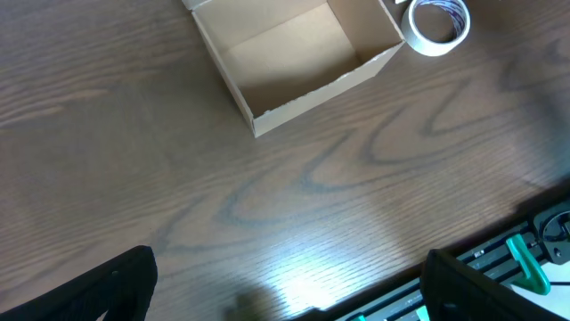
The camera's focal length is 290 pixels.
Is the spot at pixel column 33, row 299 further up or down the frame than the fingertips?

Down

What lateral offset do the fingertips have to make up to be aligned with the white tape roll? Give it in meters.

Right by 0.201m

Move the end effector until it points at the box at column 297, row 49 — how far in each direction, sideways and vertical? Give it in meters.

Right by 0.015m, then up by 0.034m

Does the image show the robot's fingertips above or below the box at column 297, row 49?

Below

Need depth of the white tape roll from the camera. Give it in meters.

Approximately 0.403m

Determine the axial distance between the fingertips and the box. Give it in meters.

Approximately 0.366m

